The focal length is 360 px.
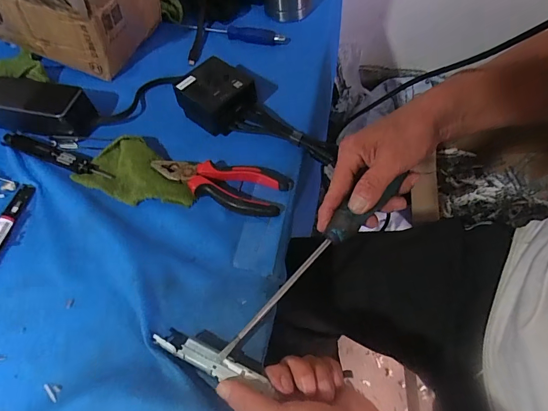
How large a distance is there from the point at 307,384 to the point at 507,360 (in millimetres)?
209

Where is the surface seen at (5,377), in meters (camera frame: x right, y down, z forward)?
(-0.242, 0.156, 0.331)

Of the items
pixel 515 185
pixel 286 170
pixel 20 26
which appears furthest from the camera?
pixel 515 185

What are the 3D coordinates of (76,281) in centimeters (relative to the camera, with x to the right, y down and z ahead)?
(-20.1, 7.8, 37.2)

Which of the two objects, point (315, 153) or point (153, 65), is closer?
point (315, 153)

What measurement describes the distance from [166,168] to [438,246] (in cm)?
35.0

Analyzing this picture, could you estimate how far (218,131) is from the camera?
0.461m

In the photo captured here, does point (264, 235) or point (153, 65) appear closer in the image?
point (264, 235)

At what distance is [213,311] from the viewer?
34.8 centimetres

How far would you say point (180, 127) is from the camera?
0.468m

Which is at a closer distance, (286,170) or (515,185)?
(286,170)

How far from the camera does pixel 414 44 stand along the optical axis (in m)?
0.889

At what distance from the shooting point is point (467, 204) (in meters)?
0.993

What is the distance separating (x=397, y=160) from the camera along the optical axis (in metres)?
0.310

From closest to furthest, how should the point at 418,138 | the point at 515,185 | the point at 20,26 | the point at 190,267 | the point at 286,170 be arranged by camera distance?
the point at 418,138, the point at 190,267, the point at 286,170, the point at 20,26, the point at 515,185

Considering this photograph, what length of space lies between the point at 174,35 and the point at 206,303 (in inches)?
16.70

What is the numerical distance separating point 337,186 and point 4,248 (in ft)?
1.199

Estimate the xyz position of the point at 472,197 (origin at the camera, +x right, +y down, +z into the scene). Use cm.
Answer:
(55.2, -2.3, 99.2)

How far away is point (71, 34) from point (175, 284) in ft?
1.178

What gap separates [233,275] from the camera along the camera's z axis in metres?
0.366

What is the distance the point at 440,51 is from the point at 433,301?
28.70 inches

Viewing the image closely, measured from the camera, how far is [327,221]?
0.339 m

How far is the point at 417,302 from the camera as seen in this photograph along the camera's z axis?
451 mm
